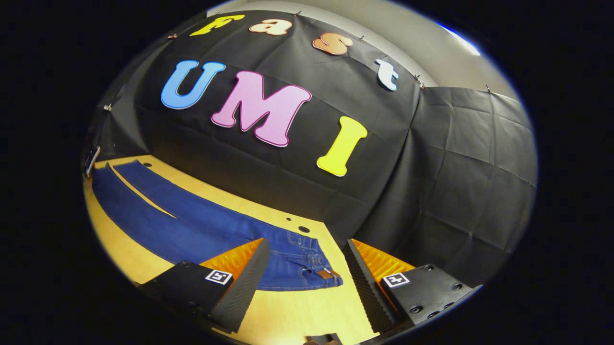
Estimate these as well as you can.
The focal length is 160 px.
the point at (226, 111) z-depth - 49.3 centimeters.
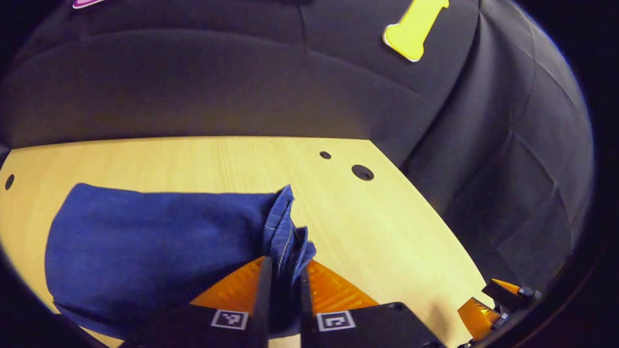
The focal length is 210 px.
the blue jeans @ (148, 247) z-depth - 11.5 centimeters.
